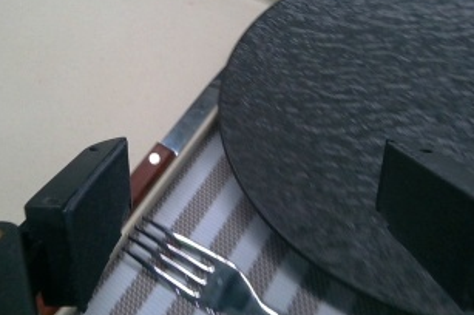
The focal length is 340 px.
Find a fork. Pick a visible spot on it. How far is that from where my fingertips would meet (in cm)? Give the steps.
Where the fingertips would meet: at (249, 156), depth ≈ 11.2 cm
Fork: at (215, 287), depth ≈ 15.4 cm
Forward = object depth - fingertip depth = 15.4 - 11.2 = 4.2 cm
Right of the fingertips ≈ -1.2 cm
Down from the fingertips ≈ 6.3 cm
Straight-line distance = √(forward² + right² + down²) = √(4.2² + (-1.2)² + 6.3²) = 7.7 cm
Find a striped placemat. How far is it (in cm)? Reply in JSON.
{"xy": [204, 209], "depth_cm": 17.5}
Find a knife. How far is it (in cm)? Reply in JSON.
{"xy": [167, 149], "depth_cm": 19.2}
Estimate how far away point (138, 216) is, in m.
0.171
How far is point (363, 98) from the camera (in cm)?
18.2
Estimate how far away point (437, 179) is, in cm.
7.5
